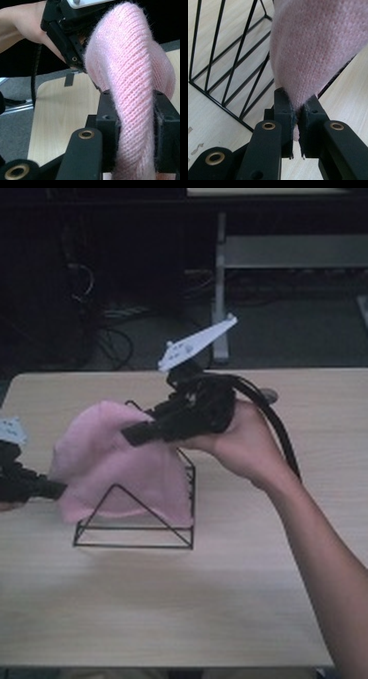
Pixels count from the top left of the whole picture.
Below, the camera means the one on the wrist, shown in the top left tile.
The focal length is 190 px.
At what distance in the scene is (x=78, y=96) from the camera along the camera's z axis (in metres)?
0.452

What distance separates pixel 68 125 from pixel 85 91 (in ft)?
0.310

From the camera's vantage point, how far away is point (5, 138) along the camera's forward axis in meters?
1.280

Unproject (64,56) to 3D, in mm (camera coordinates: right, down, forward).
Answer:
(-31, -41, 243)

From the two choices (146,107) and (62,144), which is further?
(62,144)

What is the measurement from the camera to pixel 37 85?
4.897 ft

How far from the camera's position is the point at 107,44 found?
83 mm

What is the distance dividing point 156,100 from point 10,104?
1424mm

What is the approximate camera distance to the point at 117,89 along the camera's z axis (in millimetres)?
82

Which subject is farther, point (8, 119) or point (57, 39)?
point (8, 119)

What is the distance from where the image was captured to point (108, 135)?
0.078 m

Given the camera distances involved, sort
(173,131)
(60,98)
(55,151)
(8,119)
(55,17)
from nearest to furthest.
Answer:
(173,131), (55,17), (55,151), (60,98), (8,119)

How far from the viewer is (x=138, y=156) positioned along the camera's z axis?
7.5 centimetres

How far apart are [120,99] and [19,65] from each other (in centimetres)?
132.2

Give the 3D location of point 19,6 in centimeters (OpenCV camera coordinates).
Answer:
(-9.7, -11.6, 27.7)

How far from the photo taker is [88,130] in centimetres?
7.3

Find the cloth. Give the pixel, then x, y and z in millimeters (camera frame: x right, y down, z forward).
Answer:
(128, 59), at (16, -12, 78)

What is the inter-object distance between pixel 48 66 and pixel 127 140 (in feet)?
4.124
